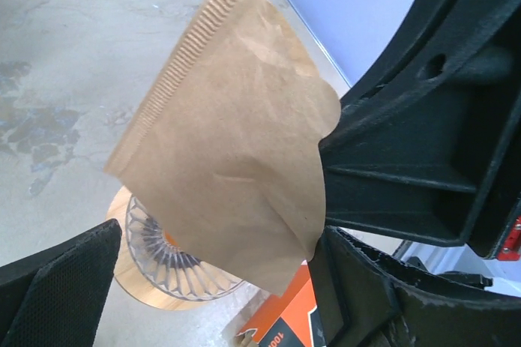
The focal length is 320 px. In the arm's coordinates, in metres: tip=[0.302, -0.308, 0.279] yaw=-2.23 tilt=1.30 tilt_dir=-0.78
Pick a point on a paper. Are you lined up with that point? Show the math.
Paper: pixel (214, 159)
Where the gripper would land if lowered straight down: (217, 222)
Offset right in the picture ≈ -0.018 m
Offset up in the picture ≈ 0.009 m
Picture right, in the arm's axes = (cos(yaw), sin(yaw)) = (cos(-2.23), sin(-2.23)) = (-0.612, -0.790)
Picture up, in the arm's axes = (-sin(yaw), cos(yaw)) = (0.790, -0.612)
Move = offset right × picture right + offset up × picture up = -0.018 × (-0.612, -0.790) + 0.009 × (0.790, -0.612) = (0.018, 0.009) m
Goal = tip + move = (0.302, -0.308) + (0.018, 0.009) = (0.320, -0.299) m
Distance to move = √(0.018² + 0.009²) = 0.02012 m
Lined up (within 0.02 m)? 0.02012 ≥ 0.02, so no
